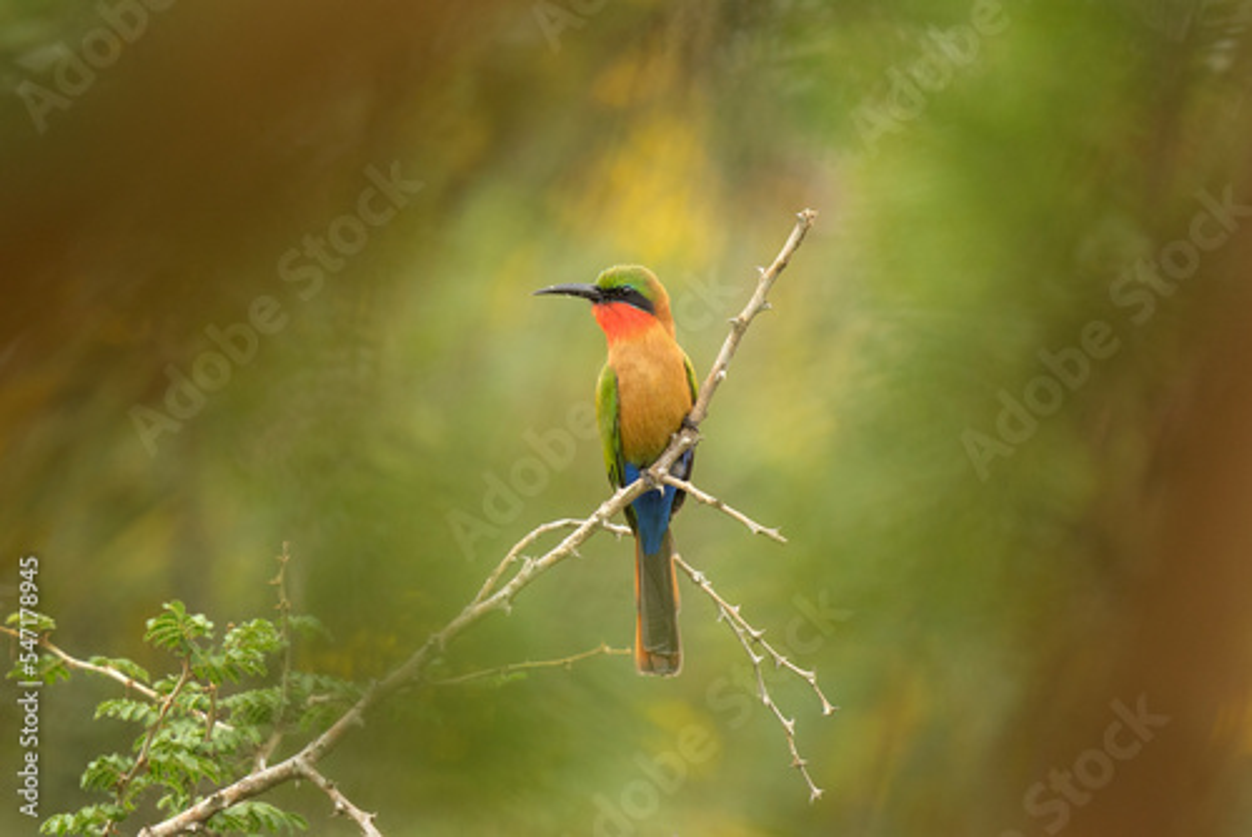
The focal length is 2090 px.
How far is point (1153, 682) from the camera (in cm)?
86.1
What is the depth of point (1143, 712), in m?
0.85
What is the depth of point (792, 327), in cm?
105.2
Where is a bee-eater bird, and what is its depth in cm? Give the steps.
Position in the image: (642, 437)
Edge pixels: (627, 266), (667, 672)
Apparent size = sqrt((667 - 627)^2 + (672 - 266)^2) = 408 px
Physical size: about 19.5 cm
Distance from the camera = focal length * physical size / apparent size = 2090 * 19.5 / 408 = 99.9 cm
